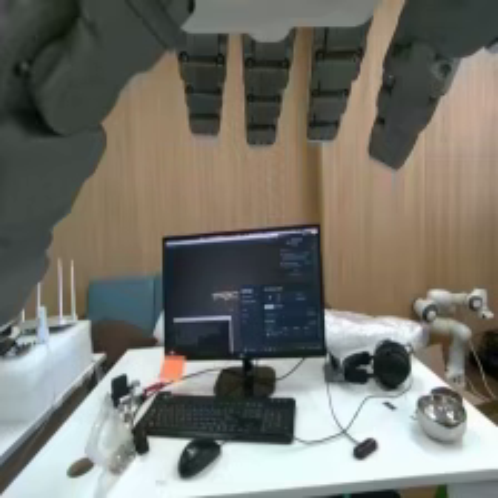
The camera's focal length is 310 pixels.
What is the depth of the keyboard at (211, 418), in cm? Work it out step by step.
Physical size ≈ 44.1 cm
Edges: (143, 416), (294, 421)
Apparent size = √((294 - 143)² + (421 - 416)²) = 151 px
Distance from the camera = focal length · physical size / apparent size = 310 · 44.1 / 151 = 90.5 cm
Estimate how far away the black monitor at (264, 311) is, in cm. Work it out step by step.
Physical size ≈ 52.5 cm
Edges: (166, 315), (321, 309)
Apparent size = √((321 - 166)² + (315 - 309)²) = 155 px
Distance from the camera = focal length · physical size / apparent size = 310 · 52.5 / 155 = 105.0 cm
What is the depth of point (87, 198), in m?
2.714
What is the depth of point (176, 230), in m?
2.737
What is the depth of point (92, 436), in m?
0.698
